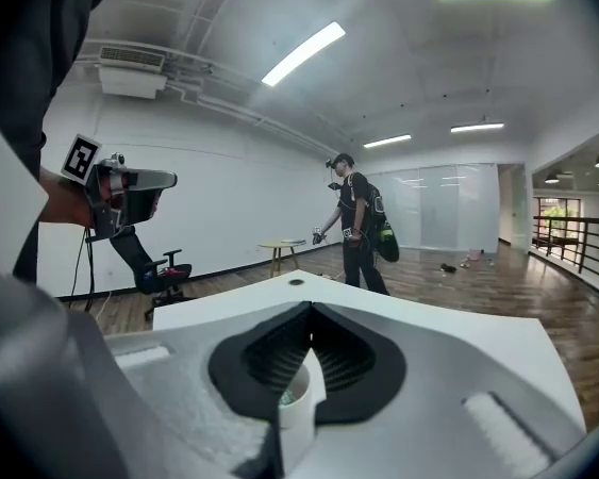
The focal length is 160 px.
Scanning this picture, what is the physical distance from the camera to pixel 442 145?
2802 millimetres

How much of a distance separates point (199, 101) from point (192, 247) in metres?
2.074

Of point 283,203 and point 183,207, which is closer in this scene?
point 183,207

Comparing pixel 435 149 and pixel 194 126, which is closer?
pixel 194 126

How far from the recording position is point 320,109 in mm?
3015

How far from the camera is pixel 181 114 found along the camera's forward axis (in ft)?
5.690

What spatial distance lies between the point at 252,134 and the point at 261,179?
0.858 m

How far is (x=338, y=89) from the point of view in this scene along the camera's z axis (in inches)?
93.20

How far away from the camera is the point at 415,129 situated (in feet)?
10.387

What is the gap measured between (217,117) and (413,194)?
4.688 metres

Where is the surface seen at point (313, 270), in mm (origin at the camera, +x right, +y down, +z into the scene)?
(236, 547, 2781)

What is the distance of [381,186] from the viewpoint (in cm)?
420.3

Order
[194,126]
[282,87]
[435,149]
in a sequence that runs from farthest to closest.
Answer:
[435,149] > [282,87] > [194,126]

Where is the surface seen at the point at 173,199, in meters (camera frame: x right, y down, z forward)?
(-1.773, -0.531, 1.946)

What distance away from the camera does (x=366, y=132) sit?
372.6 centimetres

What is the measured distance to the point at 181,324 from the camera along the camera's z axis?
335 millimetres

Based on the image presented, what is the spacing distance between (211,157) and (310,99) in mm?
2333

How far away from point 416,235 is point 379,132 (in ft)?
9.949

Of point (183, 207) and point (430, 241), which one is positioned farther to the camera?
point (430, 241)

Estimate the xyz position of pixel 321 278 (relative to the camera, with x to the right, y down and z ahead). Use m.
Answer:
(0.088, 0.155, 0.633)

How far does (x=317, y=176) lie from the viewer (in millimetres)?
3877

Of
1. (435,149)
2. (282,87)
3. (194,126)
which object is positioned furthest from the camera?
(435,149)

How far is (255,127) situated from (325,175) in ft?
7.016
